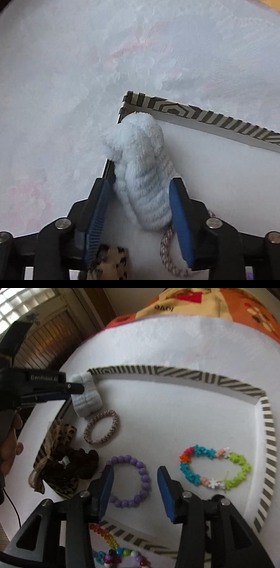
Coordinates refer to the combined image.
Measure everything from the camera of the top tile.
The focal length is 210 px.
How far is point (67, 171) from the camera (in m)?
0.173
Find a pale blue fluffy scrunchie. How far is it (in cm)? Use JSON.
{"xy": [145, 167], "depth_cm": 13.1}
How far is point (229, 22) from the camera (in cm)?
22.3
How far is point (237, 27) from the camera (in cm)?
22.3
